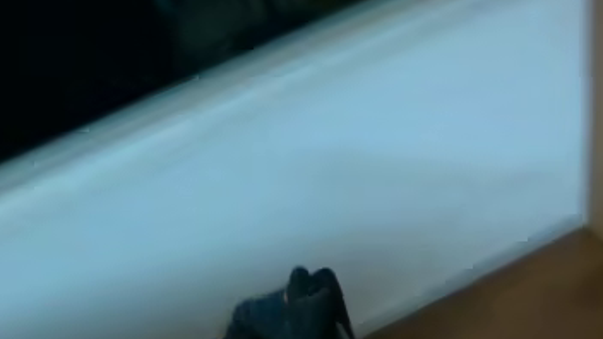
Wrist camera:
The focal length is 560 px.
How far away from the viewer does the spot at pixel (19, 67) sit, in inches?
20.8 in
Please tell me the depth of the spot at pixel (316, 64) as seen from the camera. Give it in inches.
19.0 in
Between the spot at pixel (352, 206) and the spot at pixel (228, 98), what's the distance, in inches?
7.1 in
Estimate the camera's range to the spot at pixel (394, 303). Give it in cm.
67.6 cm
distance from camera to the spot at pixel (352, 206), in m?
0.570 m
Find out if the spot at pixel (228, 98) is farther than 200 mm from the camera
yes
